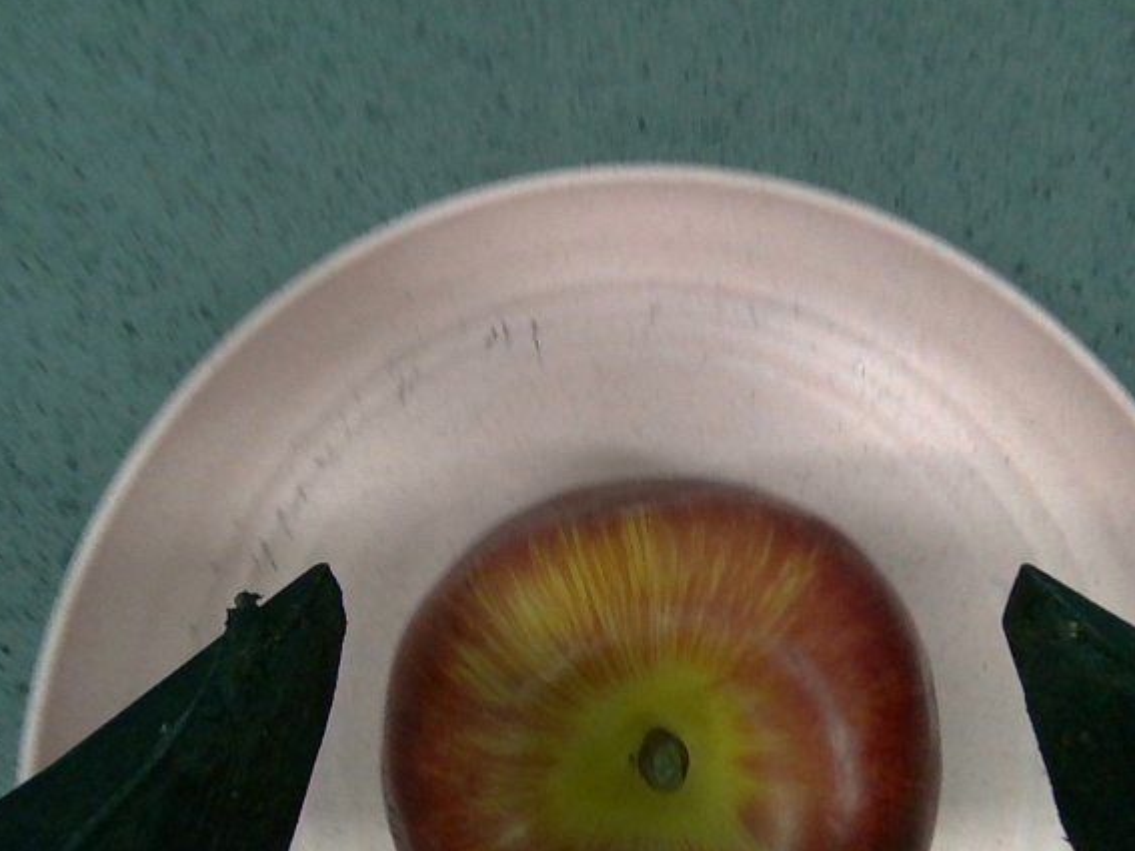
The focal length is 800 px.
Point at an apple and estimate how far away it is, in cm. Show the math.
Position in the image: (659, 707)
Endpoints: (389, 701), (925, 701)
Span in the image = 925 - 389 = 536 px
Physical span ~ 6.8 cm
Depth = focal length * physical span / span in the image = 800 * 6.8 / 536 = 10.1 cm
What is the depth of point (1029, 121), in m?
0.213
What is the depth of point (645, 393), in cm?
17.8
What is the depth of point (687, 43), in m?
0.214
